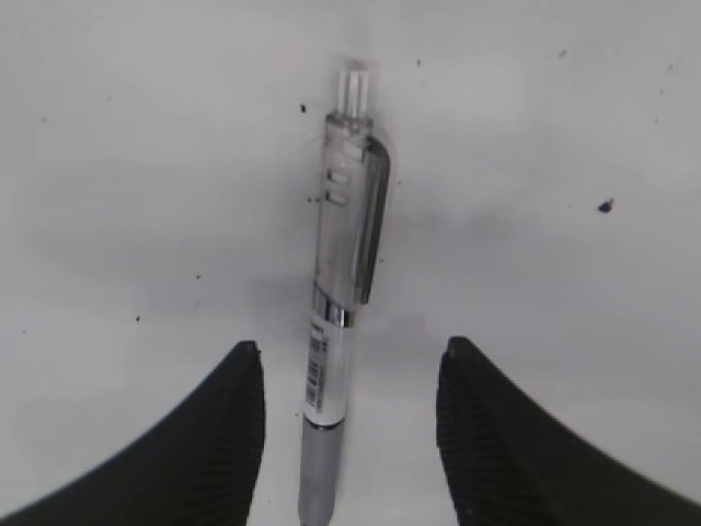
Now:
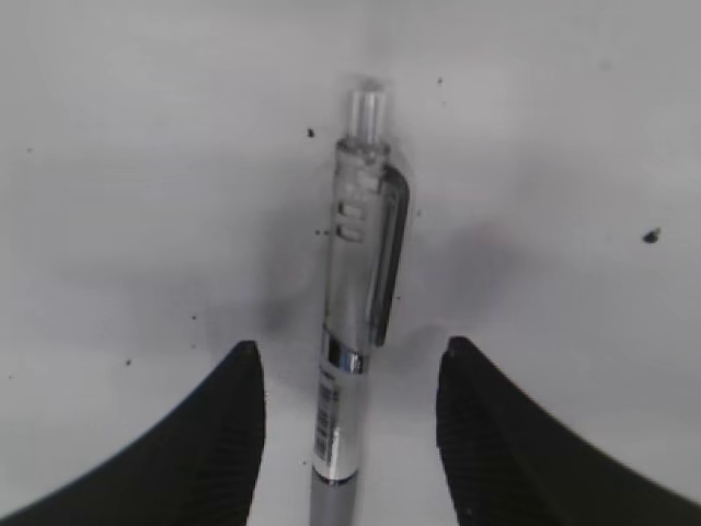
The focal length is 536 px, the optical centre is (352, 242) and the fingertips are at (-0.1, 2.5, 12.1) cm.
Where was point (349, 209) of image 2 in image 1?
[337, 176]
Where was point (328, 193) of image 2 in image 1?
[318, 163]
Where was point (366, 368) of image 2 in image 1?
[352, 323]
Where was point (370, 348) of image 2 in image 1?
[355, 305]
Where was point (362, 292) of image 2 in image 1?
[347, 252]
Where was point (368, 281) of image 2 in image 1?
[353, 243]
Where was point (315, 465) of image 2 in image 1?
[306, 413]
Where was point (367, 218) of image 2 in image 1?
[352, 185]
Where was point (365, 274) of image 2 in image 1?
[350, 236]
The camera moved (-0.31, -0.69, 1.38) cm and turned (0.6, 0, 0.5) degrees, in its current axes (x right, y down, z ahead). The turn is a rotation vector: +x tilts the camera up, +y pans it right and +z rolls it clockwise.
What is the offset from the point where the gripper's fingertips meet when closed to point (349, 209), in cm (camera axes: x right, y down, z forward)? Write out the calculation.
In image 1: (337, 176)
Lens distortion: small
Corrected for the turn = (337, 176) rotated by (-0.6, 0, -0.5) degrees = (336, 182)
Disparity in y = 182 − 209 = -27 px
Pixels from centre = 182 − 242 = -60 px
Depth = (focal length × move down − pixels from centre × move ahead) ÷ disparity = (536 × (-0.69) − (-60) × 1.38) ÷ (-27) = (-369.84 − (-82.8)) ÷ (-27) = -287.04 ÷ (-27) = 10.6 cm
Right of the camera = (x − centre x) × depth ÷ focal length = (349 − 352) × 10.6 ÷ 536 = -0.1 cm
Down from the camera = (y − centre y) × depth ÷ focal length = (209 − 242) × 10.6 ÷ 536 = -0.7 cm
From the fingertips = (right, down, depth) − fingertips = (-0.1, -0.7, 10.6) − (-0.1, 2.5, 12.1) = (0.0, -3.2, -1.5) cm
Between the fingers? no
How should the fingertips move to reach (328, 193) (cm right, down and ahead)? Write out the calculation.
In image 1: (318, 163)
Lens distortion: small
Corrected for the turn = (318, 163) rotated by (-0.6, 0, -0.5) degrees = (317, 169)
Disparity in y = 169 − 193 = -24 px
Pixels from centre = 169 − 242 = -73 px
Depth = (focal length × move down − pixels from centre × move ahead) ÷ disparity = (536 × (-0.69) − (-73) × 1.38) ÷ (-24) = (-369.84 − (-100.74)) ÷ (-24) = -269.1 ÷ (-24) = 11.2 cm
Right of the camera = (x − centre x) × depth ÷ focal length = (328 − 352) × 11.2 ÷ 536 = -0.5 cm
Down from the camera = (y − centre y) × depth ÷ focal length = (193 − 242) × 11.2 ÷ 536 = -1.0 cm
From the fingertips = (right, down, depth) − fingertips = (-0.5, -1.0, 11.2) − (-0.1, 2.5, 12.1) = (-0.4, -3.5, -0.9) cm
Between the fingers? no
